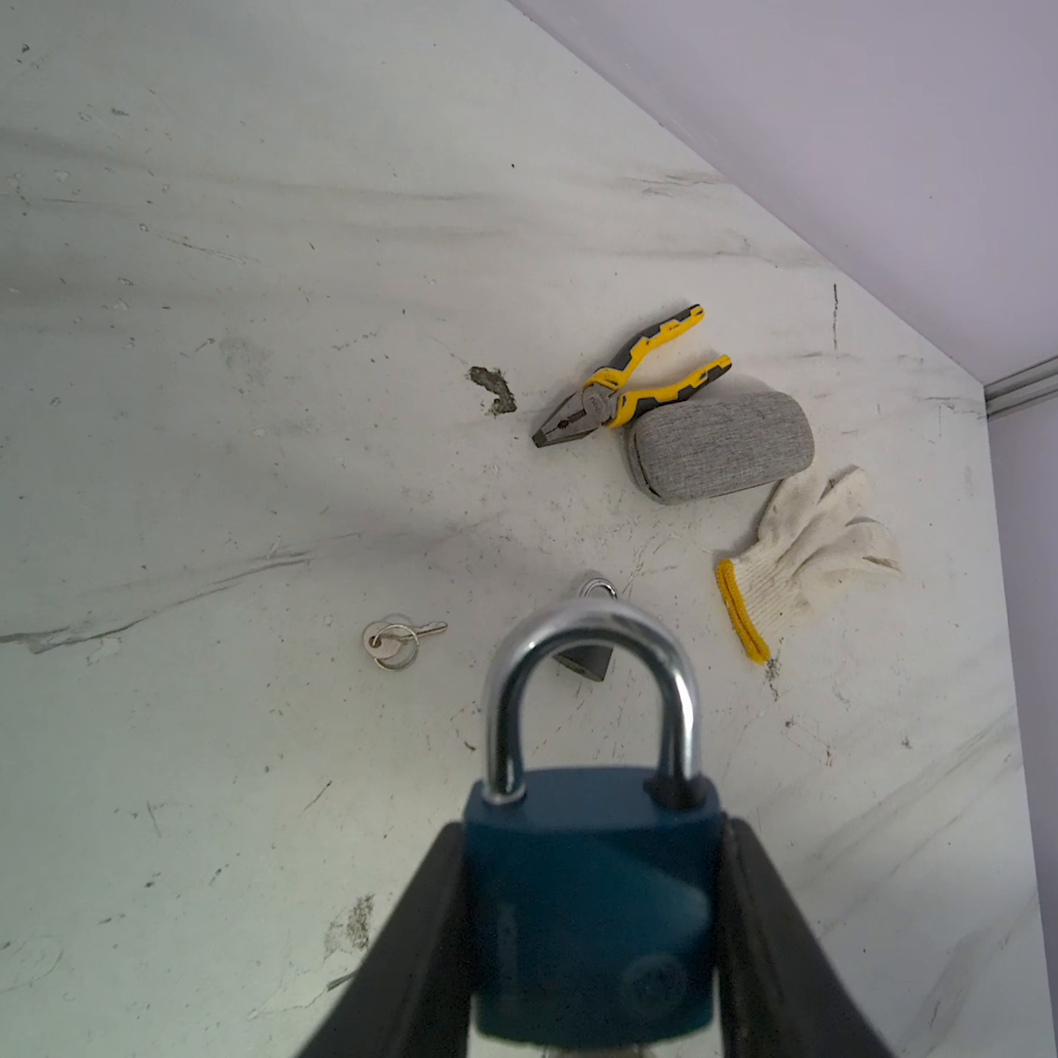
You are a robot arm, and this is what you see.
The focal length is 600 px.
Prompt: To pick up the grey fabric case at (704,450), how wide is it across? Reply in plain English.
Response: Just about 2.2 inches.

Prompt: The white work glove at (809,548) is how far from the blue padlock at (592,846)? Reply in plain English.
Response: About 15.5 inches, straight-line.

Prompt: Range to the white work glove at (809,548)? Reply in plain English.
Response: I'd estimate 17.3 inches.

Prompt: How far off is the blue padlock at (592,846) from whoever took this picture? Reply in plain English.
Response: Around 3.2 inches.

